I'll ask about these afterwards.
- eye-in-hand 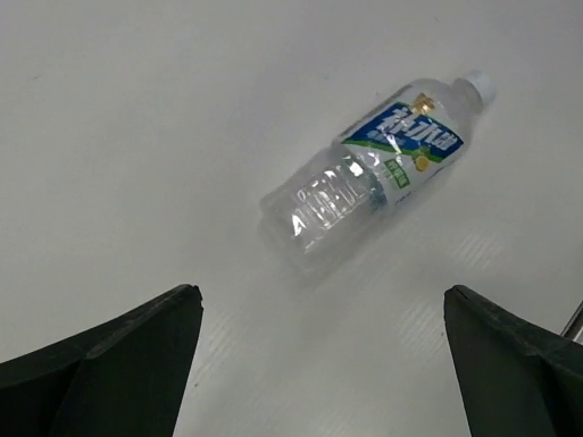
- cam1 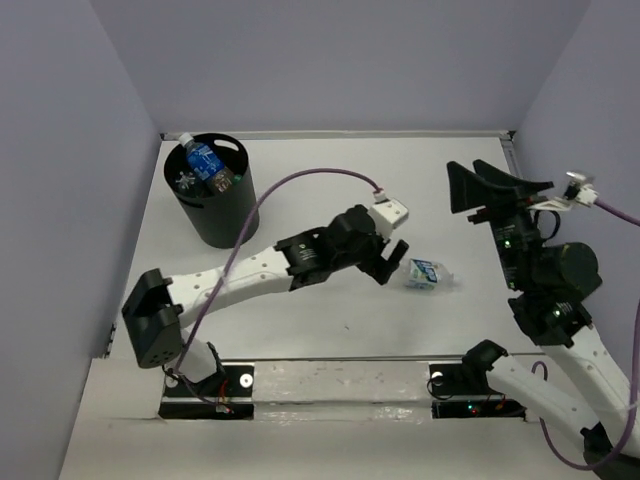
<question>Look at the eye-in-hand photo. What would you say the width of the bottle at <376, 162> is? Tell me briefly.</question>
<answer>62 mm wide.</answer>
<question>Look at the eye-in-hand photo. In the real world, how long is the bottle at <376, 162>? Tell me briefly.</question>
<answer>Around 204 mm long.</answer>
